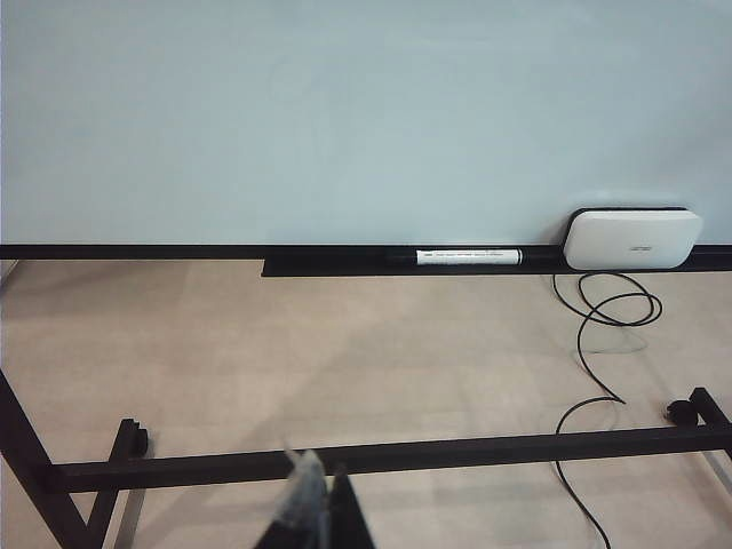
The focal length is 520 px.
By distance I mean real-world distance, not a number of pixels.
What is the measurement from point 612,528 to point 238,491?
0.733 meters

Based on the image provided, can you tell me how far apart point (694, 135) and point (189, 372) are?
114.8 centimetres

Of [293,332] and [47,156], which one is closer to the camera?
[47,156]

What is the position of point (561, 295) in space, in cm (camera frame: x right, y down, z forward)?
(55.8, 6.0, 157.0)

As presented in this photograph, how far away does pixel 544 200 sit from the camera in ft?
1.645

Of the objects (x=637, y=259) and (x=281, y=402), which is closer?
(x=637, y=259)

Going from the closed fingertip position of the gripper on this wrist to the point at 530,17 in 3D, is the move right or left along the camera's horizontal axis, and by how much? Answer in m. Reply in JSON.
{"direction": "right", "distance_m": 0.127}

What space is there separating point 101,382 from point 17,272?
0.578 metres

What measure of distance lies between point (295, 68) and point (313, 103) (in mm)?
31

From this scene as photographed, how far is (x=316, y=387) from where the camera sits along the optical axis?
125.1 centimetres

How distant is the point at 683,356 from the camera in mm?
1387

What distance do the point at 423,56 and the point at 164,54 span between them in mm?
198

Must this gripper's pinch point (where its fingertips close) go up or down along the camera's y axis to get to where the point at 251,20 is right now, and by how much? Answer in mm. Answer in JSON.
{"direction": "up", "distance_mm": 226}

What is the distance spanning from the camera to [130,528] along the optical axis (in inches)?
38.03

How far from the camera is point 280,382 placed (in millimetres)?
1256

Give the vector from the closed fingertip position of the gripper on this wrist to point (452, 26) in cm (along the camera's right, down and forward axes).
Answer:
(6.8, -22.8, 30.4)

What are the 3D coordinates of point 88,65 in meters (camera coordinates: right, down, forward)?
(-0.217, -0.158, 0.393)

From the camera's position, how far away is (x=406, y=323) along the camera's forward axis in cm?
144.5

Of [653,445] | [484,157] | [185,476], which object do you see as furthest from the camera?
[653,445]

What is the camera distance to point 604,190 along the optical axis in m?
0.500

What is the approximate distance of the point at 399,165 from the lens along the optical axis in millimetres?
466

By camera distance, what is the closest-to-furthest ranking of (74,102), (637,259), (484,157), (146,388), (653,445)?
(74,102) < (484,157) < (637,259) < (653,445) < (146,388)

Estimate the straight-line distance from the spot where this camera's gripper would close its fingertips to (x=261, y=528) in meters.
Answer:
1.006

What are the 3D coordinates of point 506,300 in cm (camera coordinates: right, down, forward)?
(38.6, 7.3, 154.2)

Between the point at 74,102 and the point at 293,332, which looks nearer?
the point at 74,102

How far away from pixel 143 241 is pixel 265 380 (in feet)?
2.703

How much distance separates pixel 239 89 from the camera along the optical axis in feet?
1.358
